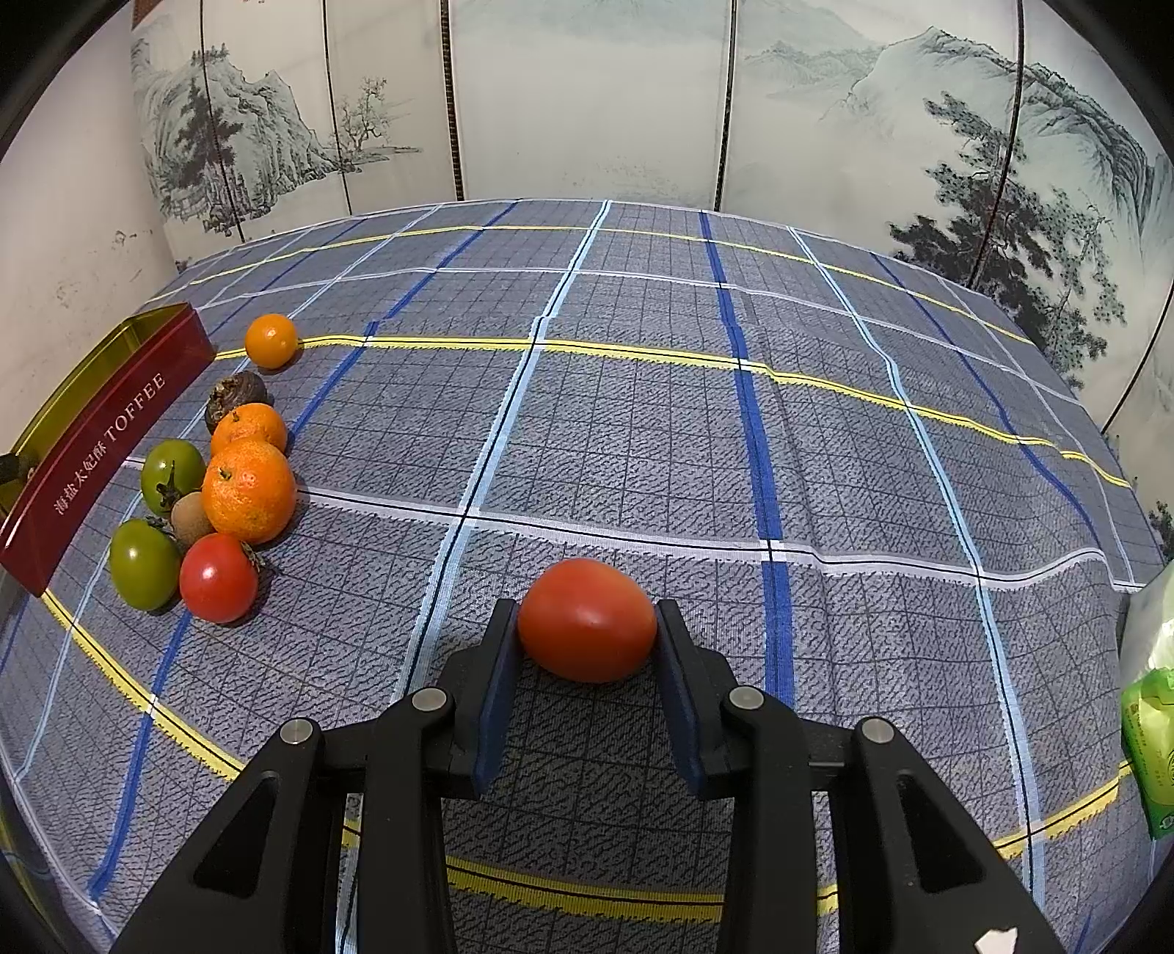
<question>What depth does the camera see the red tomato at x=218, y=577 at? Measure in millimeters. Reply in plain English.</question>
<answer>About 109 mm.</answer>
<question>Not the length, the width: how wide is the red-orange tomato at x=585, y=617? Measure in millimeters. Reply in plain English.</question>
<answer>Around 33 mm, I'd say.</answer>
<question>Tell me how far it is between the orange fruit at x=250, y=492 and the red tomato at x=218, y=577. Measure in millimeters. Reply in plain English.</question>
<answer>I get 33 mm.</answer>
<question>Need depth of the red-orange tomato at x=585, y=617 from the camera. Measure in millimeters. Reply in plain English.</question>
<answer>99 mm.</answer>
